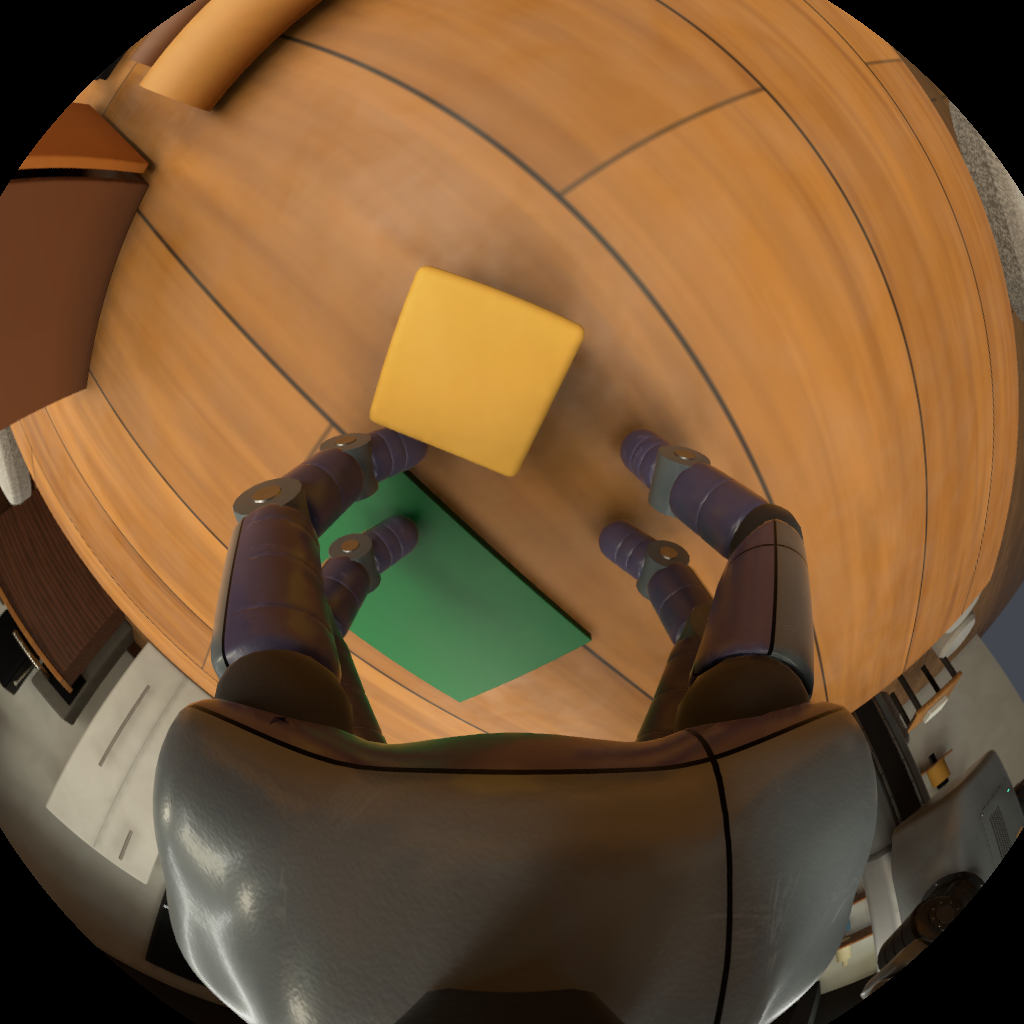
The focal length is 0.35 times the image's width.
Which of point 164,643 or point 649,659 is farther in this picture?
point 164,643

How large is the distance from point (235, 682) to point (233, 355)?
0.179 meters

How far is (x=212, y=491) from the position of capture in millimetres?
177

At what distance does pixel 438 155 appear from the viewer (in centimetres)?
9.3

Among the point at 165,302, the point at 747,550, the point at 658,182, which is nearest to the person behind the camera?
the point at 747,550

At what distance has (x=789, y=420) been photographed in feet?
0.451

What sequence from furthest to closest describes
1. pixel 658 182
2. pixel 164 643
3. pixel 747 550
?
pixel 164 643, pixel 658 182, pixel 747 550

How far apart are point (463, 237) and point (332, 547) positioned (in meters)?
0.136

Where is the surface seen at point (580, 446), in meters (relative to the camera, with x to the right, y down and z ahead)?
(0.030, -0.028, 0.154)

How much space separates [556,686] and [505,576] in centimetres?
11.4

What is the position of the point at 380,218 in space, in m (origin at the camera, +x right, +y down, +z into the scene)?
(-0.054, -0.121, 0.108)

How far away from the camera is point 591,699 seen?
24.8cm

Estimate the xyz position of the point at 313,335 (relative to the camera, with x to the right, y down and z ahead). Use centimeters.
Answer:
(-8.9, -8.0, 13.3)

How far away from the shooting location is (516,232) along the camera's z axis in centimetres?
11.1

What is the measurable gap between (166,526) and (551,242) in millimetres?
325

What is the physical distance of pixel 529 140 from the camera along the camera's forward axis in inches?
3.51

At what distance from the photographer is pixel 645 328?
0.415 ft

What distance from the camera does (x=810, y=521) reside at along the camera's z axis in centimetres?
16.3

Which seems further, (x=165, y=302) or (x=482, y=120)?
(x=165, y=302)

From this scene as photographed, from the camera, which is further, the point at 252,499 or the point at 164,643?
the point at 164,643

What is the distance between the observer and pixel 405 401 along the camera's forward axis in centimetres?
9.8

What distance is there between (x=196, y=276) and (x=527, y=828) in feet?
0.808

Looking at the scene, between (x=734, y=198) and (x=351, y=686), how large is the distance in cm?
22.8
